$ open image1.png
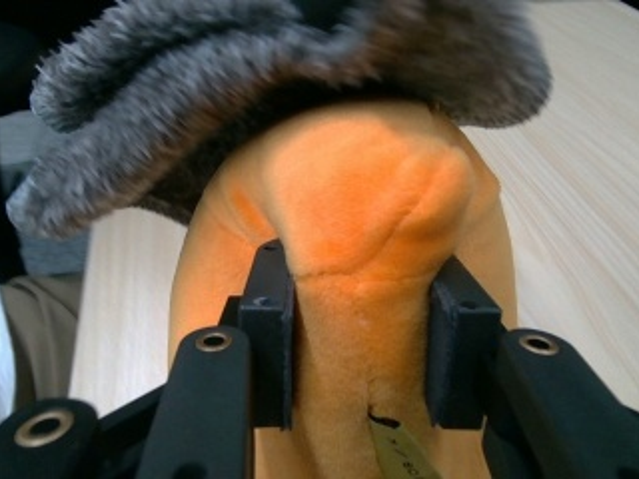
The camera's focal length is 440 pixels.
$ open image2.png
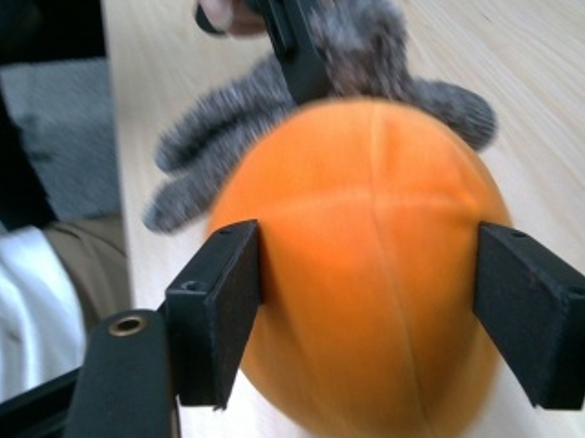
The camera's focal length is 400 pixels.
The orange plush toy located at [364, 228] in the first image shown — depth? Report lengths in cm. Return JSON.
{"result_cm": 7.8}
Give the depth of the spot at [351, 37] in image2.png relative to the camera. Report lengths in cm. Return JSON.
{"result_cm": 12.8}
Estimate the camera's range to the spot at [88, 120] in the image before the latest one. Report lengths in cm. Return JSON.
{"result_cm": 11.0}
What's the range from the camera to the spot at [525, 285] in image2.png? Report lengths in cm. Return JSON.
{"result_cm": 7.2}
